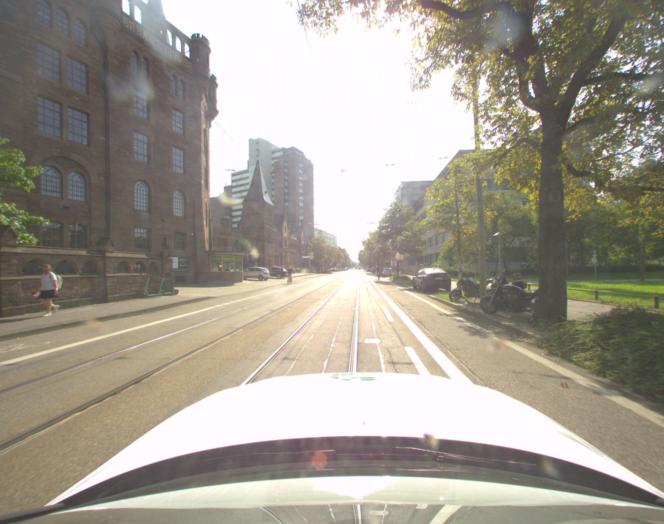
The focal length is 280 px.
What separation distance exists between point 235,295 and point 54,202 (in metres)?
13.1

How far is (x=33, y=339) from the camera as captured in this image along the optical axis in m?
7.05

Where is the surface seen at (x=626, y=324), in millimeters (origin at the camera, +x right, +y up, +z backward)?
(4980, -1047, -4369)

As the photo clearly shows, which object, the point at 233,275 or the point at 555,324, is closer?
the point at 555,324

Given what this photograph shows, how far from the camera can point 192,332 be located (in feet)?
22.8

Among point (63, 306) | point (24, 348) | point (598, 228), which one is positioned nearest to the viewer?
point (24, 348)

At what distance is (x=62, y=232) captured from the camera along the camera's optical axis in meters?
19.6

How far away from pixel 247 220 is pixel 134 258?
32.7 meters

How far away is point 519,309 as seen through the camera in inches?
318

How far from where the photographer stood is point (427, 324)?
289 inches

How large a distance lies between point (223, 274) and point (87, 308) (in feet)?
57.7

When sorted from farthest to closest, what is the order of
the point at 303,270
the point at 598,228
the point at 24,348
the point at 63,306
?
the point at 303,270, the point at 598,228, the point at 63,306, the point at 24,348

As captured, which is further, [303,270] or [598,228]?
[303,270]

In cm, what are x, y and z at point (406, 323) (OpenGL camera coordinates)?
(206, -167, -752)

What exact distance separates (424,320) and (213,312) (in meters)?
7.54

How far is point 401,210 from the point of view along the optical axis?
112 feet

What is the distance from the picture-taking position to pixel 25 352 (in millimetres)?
5757

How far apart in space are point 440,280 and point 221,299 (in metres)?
12.6

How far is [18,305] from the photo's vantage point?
9.64 metres

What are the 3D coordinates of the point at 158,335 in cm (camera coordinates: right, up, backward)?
(-408, -171, -687)

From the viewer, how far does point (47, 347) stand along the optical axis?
608 cm

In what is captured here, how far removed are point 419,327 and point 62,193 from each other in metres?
24.4

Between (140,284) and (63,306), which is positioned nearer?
(63,306)
